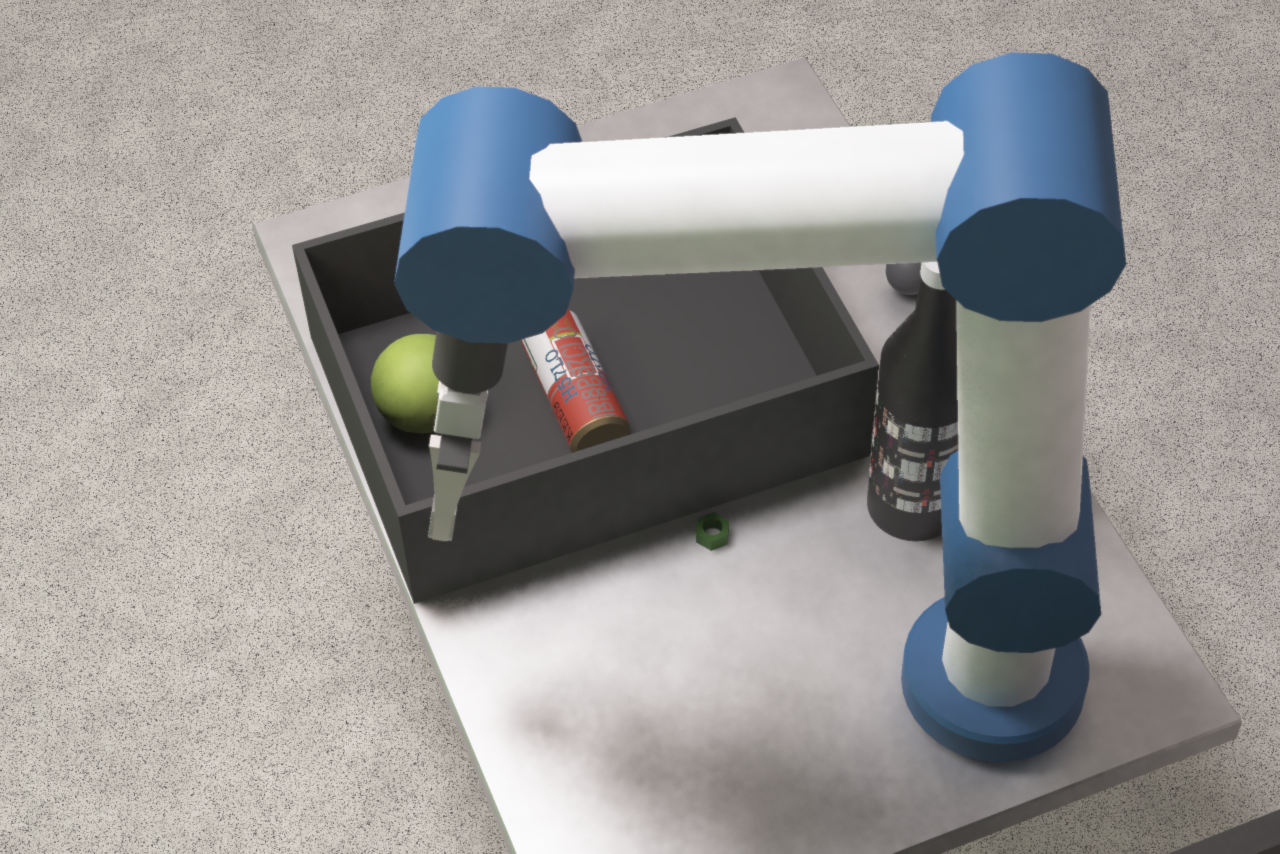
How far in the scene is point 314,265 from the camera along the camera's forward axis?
196.1 cm

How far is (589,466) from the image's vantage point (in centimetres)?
181.2

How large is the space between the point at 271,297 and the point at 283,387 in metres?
0.149

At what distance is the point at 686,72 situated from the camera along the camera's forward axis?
3.182 meters

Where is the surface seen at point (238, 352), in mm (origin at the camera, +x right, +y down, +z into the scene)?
(-498, -92, 2893)

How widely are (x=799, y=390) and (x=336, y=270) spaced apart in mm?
420

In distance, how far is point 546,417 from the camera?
6.481ft

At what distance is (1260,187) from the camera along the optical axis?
3.029 metres

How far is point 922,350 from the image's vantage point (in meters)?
1.729

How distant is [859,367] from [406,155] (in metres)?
1.372

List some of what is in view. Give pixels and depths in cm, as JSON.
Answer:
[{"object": "can", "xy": [576, 385], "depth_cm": 192.9}, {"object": "bottle", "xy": [915, 415], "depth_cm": 176.5}]

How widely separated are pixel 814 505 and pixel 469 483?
0.286m

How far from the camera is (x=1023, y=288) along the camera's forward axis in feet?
4.446

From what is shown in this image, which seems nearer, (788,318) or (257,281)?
(788,318)

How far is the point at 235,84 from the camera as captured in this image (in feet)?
10.453

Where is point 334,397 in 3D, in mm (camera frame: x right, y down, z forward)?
(-261, -25, 1992)

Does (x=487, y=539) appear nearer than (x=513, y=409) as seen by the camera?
Yes

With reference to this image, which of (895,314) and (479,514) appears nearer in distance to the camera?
(479,514)
